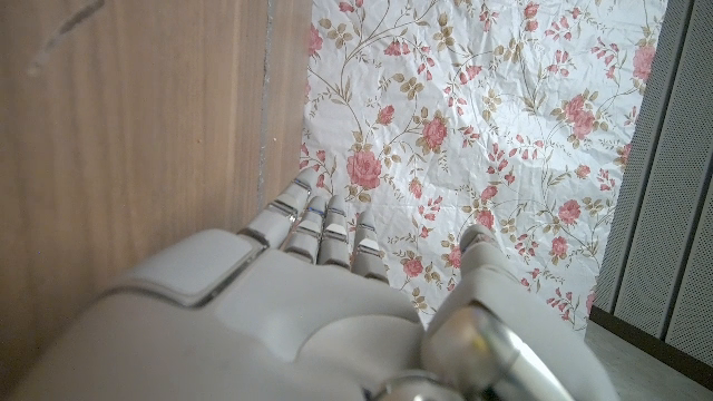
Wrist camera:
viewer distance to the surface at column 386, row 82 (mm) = 536
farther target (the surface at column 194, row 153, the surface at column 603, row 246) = surface at column 603, row 246
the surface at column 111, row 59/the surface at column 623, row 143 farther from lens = surface at column 623, row 143
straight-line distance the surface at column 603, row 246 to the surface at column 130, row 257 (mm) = 918
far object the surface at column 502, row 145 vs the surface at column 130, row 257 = surface at column 502, row 145
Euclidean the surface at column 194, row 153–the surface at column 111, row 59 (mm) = 61
